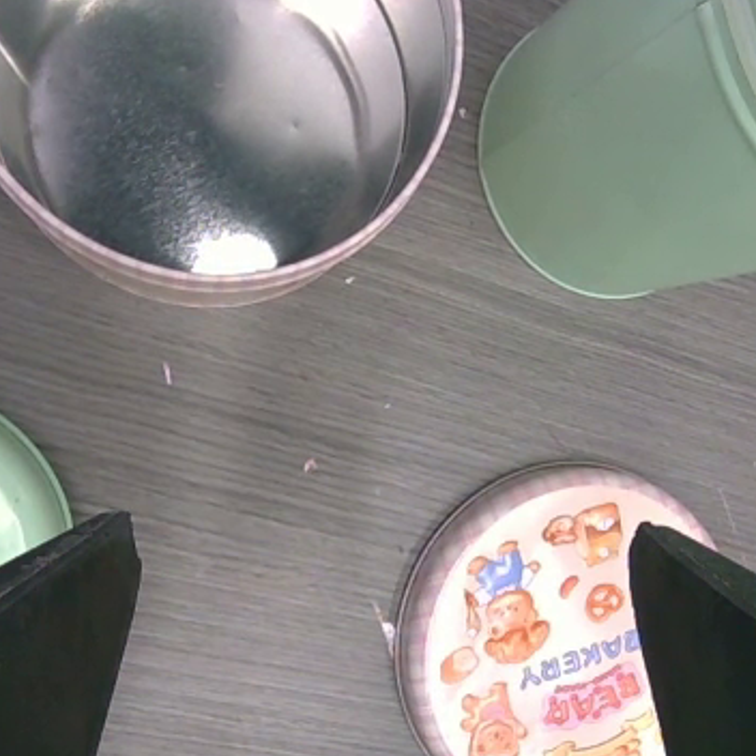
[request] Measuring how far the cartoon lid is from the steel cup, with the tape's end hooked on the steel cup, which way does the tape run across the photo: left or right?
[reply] right
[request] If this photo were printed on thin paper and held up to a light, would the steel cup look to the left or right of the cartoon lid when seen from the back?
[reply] right
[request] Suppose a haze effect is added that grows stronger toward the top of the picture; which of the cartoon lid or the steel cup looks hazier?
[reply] the steel cup
